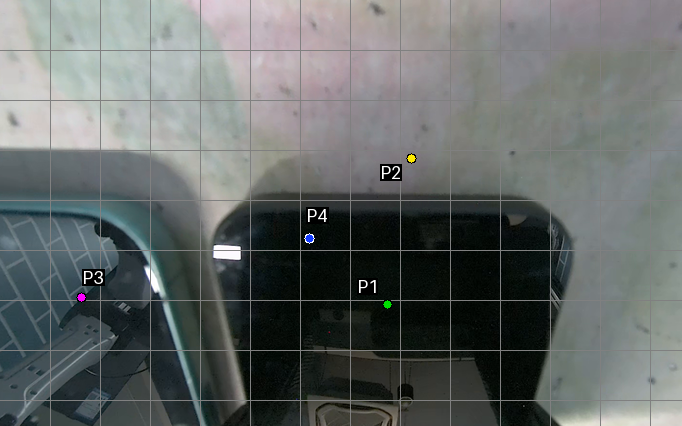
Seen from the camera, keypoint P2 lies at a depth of 6.6cm.
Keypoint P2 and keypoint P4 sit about 2.5cm from each other.
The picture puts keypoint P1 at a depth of 6.8cm.
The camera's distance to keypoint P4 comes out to 6.5cm.
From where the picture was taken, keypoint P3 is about 7.7cm away.
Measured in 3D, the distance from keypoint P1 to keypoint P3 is 6.6cm.
